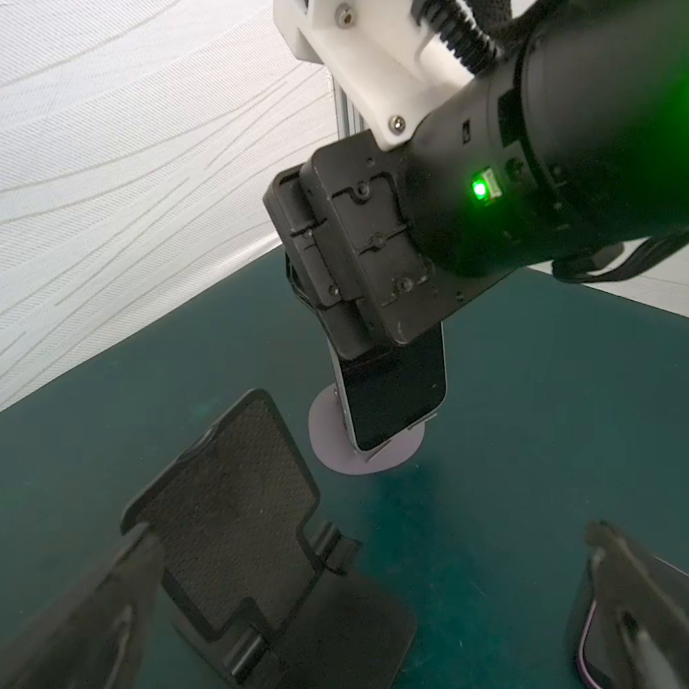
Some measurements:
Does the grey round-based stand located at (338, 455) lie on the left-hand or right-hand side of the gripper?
left
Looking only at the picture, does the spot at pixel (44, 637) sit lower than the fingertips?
yes
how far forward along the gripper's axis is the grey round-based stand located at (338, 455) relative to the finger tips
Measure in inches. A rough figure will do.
6
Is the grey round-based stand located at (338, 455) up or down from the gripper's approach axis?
down
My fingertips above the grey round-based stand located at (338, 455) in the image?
no
